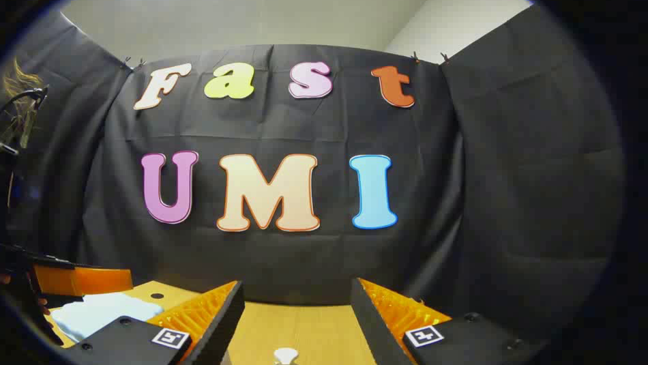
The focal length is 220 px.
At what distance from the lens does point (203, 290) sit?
662 millimetres

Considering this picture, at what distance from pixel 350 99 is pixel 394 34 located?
2472 mm

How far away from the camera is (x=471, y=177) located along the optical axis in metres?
0.834

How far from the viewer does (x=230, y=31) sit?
1.844 meters

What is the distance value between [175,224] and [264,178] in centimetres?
40.1

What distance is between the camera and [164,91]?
2.533 feet

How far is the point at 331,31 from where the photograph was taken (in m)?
2.165

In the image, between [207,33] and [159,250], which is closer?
[159,250]

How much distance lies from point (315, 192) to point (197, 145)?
50.6 centimetres

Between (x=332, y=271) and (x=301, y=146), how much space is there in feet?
1.742

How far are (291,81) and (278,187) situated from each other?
0.563 meters

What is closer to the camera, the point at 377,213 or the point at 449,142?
the point at 377,213

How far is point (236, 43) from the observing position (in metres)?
2.072

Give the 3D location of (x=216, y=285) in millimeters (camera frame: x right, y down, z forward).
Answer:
(-398, 445, 667)

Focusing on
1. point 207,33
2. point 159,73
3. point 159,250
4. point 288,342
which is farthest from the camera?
point 207,33

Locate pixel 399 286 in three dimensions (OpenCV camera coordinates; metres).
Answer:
(0.310, 0.461, 0.737)

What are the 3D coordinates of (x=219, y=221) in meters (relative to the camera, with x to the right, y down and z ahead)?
(-0.365, 0.155, 0.690)

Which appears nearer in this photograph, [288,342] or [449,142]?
[288,342]

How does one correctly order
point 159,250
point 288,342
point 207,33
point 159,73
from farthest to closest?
point 207,33 → point 159,73 → point 159,250 → point 288,342

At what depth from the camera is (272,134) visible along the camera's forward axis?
31.64 inches

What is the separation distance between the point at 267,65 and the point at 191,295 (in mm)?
1212

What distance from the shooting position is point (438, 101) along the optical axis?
3.198 feet

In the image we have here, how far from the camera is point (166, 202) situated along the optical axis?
2.212 feet
